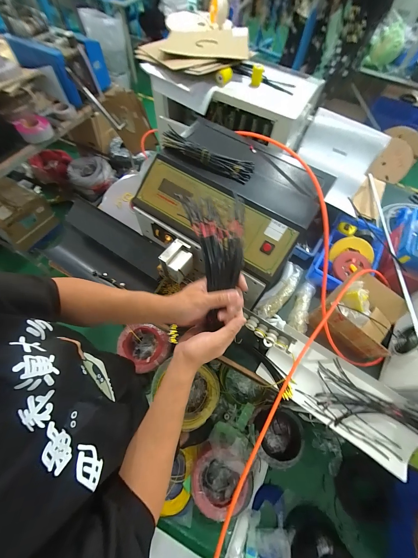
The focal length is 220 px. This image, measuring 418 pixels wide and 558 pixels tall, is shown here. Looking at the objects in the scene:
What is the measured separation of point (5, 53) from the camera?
136.9 cm

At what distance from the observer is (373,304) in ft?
2.335

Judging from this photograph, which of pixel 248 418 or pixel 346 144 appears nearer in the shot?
pixel 346 144

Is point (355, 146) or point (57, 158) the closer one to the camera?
point (355, 146)

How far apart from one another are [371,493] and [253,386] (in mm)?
715

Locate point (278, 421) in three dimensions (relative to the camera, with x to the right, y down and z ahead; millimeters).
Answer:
(369, 752, 1181)

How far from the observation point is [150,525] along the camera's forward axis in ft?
1.021

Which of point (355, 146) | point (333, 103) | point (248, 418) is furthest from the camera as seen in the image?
point (333, 103)

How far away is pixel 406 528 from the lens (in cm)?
100.1

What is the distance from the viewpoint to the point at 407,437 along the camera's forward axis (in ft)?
2.003

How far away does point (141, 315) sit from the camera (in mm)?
400

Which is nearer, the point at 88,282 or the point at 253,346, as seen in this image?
the point at 88,282

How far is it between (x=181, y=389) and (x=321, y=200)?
0.544 m

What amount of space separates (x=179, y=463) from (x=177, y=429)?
112.2 centimetres

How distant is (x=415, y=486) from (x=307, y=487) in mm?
480

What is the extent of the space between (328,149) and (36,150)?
5.052 feet

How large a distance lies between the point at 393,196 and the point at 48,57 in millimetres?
2110

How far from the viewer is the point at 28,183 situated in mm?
1860

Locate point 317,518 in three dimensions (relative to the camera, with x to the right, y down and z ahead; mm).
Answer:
(537, 1186, 1104)

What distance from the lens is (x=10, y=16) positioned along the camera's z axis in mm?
1237

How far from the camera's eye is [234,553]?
1.017 meters

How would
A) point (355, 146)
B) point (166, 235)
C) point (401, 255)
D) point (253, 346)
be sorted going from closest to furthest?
point (166, 235), point (253, 346), point (401, 255), point (355, 146)

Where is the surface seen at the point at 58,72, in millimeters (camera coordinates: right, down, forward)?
(-887, -1215, 1314)
